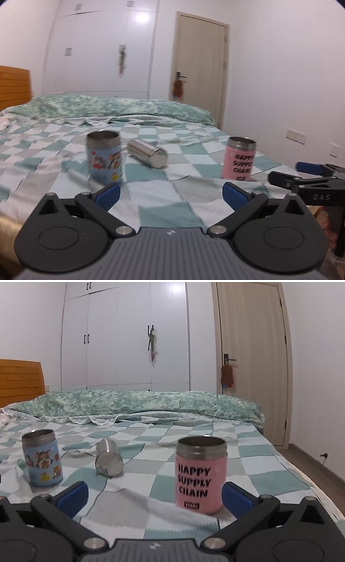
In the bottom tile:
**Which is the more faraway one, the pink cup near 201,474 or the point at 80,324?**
the point at 80,324

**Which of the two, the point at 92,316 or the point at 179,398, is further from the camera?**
the point at 92,316

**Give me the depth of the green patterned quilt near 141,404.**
1.19 m

